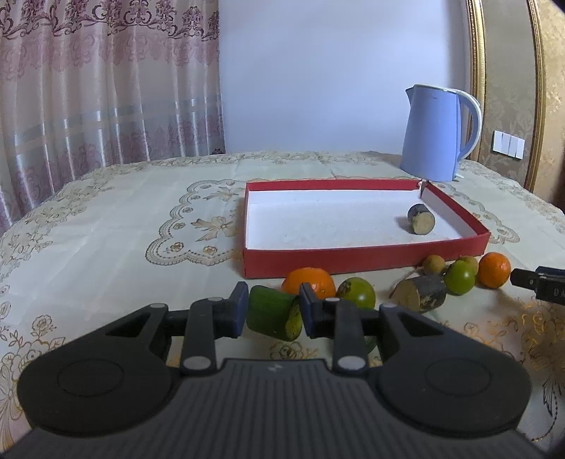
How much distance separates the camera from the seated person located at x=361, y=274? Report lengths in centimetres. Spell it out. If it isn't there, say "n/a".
n/a
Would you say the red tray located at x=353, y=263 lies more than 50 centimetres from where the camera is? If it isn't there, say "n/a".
no
